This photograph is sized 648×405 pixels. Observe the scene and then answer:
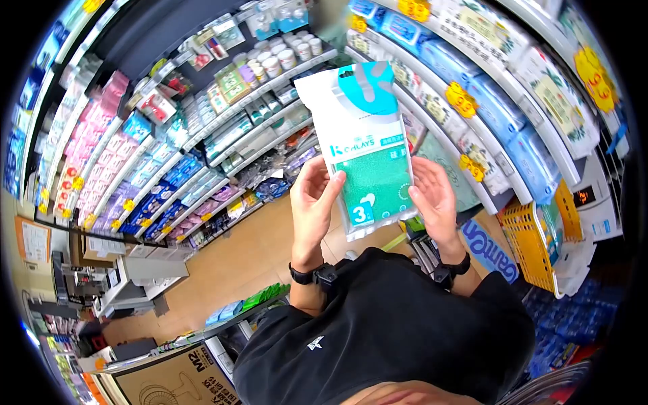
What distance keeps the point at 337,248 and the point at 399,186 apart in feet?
4.59

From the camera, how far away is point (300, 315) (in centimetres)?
36.6

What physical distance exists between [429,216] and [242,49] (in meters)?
1.07

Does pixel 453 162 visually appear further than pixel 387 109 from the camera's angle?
Yes

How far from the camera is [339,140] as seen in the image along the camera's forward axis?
281mm

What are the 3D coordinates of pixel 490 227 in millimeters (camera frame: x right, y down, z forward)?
(746, 111, 683)

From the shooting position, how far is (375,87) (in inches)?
9.98

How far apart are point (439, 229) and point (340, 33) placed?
1145 millimetres

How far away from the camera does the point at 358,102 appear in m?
0.26

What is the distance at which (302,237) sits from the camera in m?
0.31

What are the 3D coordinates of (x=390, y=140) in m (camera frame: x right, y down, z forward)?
(0.103, -0.090, 0.286)

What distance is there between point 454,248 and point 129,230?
1.78 metres

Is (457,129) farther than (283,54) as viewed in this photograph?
No

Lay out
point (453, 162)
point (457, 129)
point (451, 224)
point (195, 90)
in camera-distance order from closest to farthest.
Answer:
1. point (451, 224)
2. point (457, 129)
3. point (453, 162)
4. point (195, 90)

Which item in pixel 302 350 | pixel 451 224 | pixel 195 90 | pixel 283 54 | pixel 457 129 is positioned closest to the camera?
pixel 302 350

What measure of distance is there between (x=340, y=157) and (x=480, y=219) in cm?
80.1

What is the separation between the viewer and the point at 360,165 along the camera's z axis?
299mm

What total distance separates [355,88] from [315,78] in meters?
0.06

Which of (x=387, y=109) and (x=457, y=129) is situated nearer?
(x=387, y=109)

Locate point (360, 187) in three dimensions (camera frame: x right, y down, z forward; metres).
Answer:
(0.061, -0.022, 0.312)

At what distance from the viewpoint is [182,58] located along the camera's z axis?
48.8cm

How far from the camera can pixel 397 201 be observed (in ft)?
1.08

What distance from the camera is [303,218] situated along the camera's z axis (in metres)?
0.30
